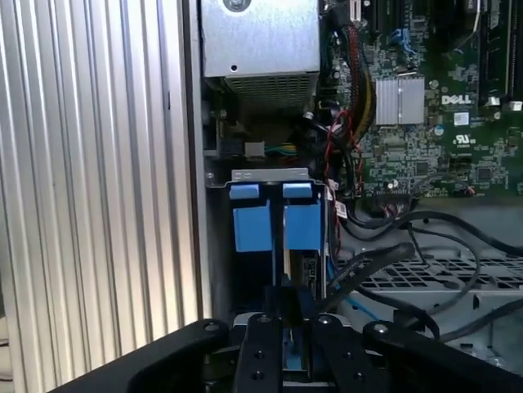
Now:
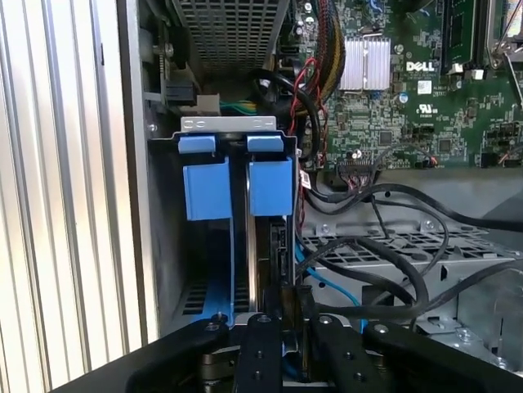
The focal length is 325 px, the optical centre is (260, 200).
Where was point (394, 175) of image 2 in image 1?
[432, 203]
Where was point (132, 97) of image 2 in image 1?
[195, 157]
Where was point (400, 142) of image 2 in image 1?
[437, 171]
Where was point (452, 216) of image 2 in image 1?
[493, 244]
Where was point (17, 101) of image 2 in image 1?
[103, 143]
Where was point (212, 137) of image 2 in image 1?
[256, 186]
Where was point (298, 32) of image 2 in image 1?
[336, 76]
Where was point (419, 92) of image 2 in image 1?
[456, 123]
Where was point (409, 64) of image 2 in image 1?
[444, 97]
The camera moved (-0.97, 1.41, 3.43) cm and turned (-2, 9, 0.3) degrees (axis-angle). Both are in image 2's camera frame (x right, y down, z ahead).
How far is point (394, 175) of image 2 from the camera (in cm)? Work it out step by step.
Match in image 1: (432, 203)
Lens distortion: small
Without the rotation = (432, 203) rotated by (2, -9, -0.3) degrees = (371, 191)
Parallax in x = 371 - 394 = -23 px
Pixels from centre = 371 - 260 = 111 px
Depth = (focal length · move right - pixels from centre · move ahead) / parallax = (325 · (-0.97) - 111 · 3.43) / (-23) = (-315.25 - 380.73) / (-23) = -695.98 / (-23) = 30.3 cm
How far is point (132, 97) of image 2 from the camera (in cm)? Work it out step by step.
Match in image 1: (195, 157)
Lens distortion: small
Without the rotation = (195, 157) rotated by (2, -9, -0.3) degrees = (139, 144)
Parallax in y = 144 - 97 = 47 px
Pixels from centre = 144 - 200 = -56 px
Depth = (focal length · move down - pixels from centre · move ahead) / parallax = (325 · 1.41 - (-56) · 3.43) / 47 = (458.25 - (-192.08)) / 47 = 650.33 / 47 = 13.8 cm
